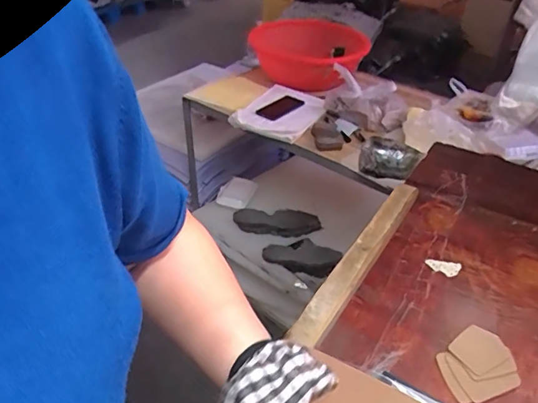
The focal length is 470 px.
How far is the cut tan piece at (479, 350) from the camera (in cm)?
51.5
